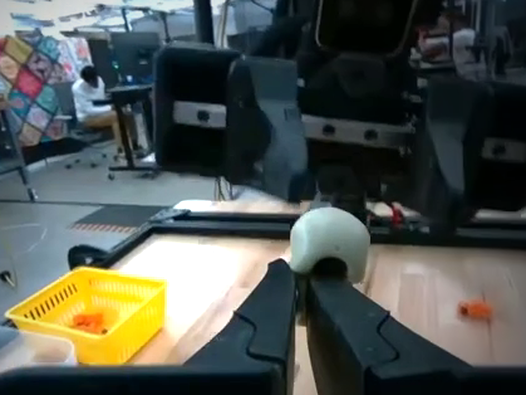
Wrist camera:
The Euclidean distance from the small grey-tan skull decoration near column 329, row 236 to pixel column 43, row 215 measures 4.25m.
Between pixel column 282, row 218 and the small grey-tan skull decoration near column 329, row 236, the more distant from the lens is pixel column 282, row 218.
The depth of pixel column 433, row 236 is 0.60m.
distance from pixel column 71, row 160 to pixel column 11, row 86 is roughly 1.20m
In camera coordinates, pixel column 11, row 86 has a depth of 5.10m.
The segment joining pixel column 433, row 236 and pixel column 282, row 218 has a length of 0.26m.
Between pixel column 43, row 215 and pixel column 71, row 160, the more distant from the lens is pixel column 71, row 160.
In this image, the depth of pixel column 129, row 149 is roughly 4.84m.
